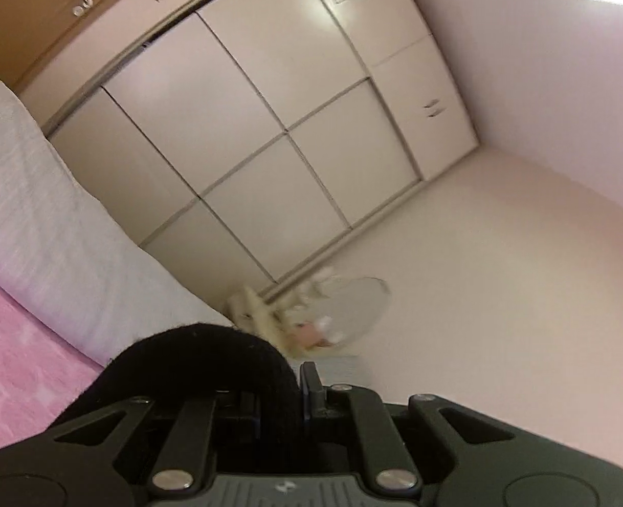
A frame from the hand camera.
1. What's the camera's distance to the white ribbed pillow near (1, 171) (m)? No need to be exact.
Looks like 0.7 m.
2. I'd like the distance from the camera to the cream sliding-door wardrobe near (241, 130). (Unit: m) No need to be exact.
I'd say 1.9 m.
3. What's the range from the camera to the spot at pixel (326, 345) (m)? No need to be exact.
That's 1.9 m.
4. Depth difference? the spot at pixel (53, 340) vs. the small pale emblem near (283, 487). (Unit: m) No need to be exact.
About 0.7 m.
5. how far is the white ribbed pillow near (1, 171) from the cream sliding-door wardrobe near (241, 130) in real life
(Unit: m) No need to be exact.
Around 1.4 m, point to point.
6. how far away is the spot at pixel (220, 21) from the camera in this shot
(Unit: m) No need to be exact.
About 1.6 m.
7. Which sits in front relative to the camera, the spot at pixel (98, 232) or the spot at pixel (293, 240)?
That's the spot at pixel (98, 232).
